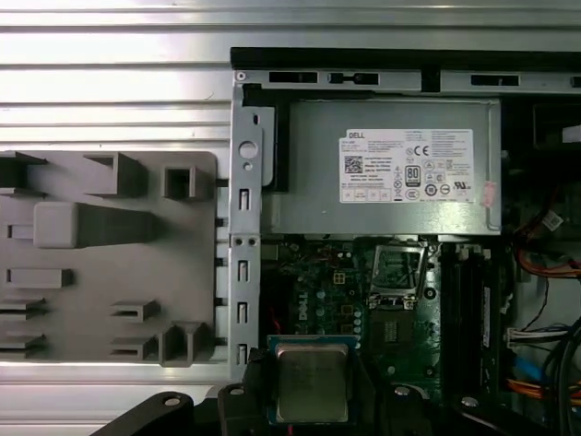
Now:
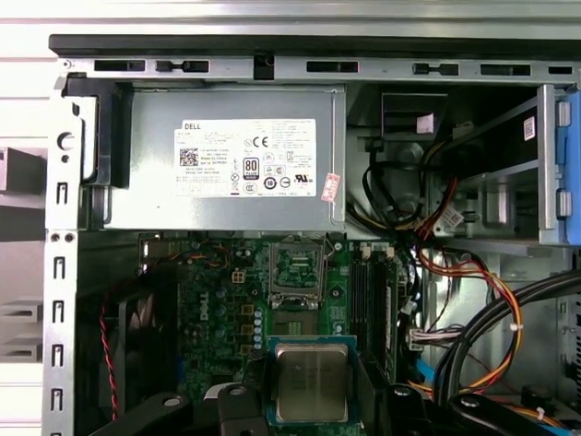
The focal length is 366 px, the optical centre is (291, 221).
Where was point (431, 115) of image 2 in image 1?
[579, 126]
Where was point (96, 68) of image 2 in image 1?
[271, 80]
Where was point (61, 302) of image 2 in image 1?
[245, 304]
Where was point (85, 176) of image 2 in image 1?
[265, 183]
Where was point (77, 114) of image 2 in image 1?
[256, 124]
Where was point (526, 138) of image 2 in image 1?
out of view
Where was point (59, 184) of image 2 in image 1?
[241, 191]
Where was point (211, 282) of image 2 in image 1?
[310, 283]
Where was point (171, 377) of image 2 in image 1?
hidden
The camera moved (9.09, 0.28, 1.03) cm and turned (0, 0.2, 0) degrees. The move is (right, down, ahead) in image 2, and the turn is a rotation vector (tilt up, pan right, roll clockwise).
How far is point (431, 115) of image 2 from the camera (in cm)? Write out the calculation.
Same point in image 1: (579, 126)
Lens distortion: small
With the camera's turn undone = (579, 126) rotated by (0, -0.2, 0) degrees = (577, 126)
Shift in x = 577 - 431 = 146 px
Pixels from centre = 577 - 291 = 286 px
Depth = (focal length · move right - pixels from centre · move ahead) / shift = (366 · 9.09 - 286 · 1.03) / 146 = (3326.94 - 294.58) / 146 = 3032.36 / 146 = 20.8 cm
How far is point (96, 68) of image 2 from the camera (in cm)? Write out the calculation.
Same point in image 1: (271, 80)
Lens distortion: small
With the camera's turn undone = (271, 80) rotated by (0, -0.2, 0) degrees = (270, 80)
Shift in x = 270 - 96 = 174 px
Pixels from centre = 270 - 291 = -21 px
Depth = (focal length · move right - pixels from centre · move ahead) / shift = (366 · 9.09 - (-21) · 1.03) / 174 = (3326.94 - (-21.63)) / 174 = 3348.57 / 174 = 19.2 cm
